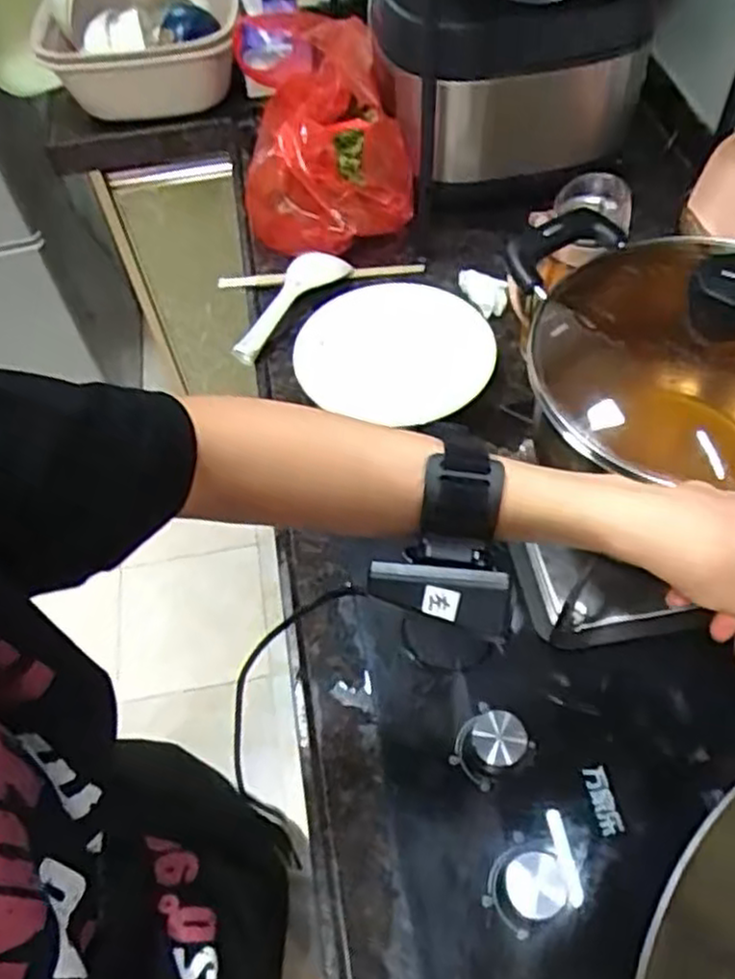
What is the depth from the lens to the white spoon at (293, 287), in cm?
82.3
